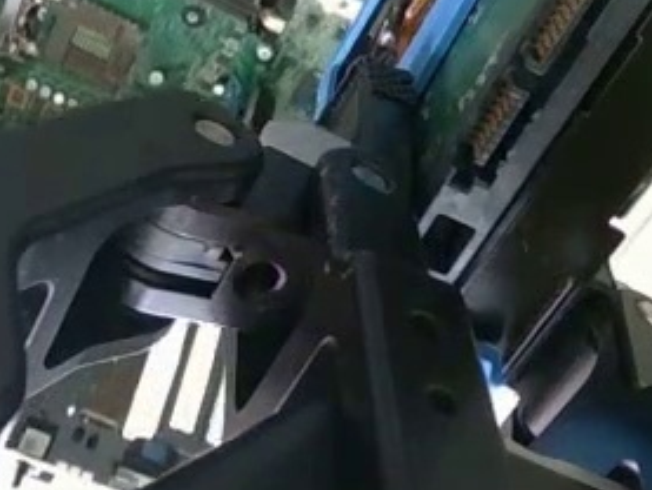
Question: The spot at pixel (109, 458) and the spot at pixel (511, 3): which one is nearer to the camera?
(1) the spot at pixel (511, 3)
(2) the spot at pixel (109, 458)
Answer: 1

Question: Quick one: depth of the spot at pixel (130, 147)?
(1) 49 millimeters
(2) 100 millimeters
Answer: 2

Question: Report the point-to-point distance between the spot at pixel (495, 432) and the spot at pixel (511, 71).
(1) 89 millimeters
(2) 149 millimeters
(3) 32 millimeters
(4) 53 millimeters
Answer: 4

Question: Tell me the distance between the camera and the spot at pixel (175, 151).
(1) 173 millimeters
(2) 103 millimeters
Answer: 2

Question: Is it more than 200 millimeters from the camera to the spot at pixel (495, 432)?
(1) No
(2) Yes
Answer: 1

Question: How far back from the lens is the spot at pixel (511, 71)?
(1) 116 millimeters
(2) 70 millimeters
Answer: 1

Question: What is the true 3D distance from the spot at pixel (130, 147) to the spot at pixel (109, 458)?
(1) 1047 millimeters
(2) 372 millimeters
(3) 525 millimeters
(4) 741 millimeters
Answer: 2

